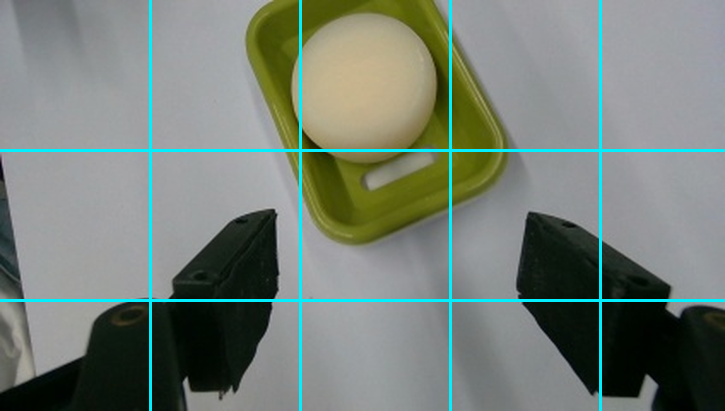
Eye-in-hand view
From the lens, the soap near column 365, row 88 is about 16.0 cm away.
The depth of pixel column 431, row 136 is 19.2 cm.
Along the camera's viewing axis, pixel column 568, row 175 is 18.9 cm out.
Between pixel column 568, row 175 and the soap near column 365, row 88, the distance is 11.4 cm.
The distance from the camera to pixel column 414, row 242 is 19.4 cm.
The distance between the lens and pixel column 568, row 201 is 18.7 cm.
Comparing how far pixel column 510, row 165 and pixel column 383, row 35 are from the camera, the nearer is pixel column 383, row 35.
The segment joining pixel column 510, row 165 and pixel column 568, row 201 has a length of 3.3 cm.
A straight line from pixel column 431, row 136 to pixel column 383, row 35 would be 5.5 cm long.
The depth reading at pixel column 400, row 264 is 19.3 cm.
